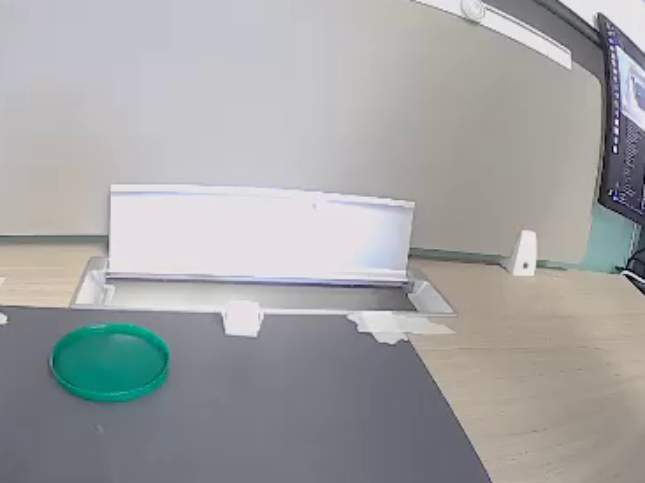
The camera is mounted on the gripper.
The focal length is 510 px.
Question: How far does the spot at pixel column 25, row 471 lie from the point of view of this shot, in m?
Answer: About 0.197 meters.

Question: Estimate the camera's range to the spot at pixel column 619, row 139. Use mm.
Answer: About 545 millimeters.

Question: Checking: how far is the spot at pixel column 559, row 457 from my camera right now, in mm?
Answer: About 271 millimeters.

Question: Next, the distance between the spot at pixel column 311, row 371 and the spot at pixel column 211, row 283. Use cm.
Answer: About 18.3 centimeters.

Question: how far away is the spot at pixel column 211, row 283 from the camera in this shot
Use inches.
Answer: About 19.1 inches.

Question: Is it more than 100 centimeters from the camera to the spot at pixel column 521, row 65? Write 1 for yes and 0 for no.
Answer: 0

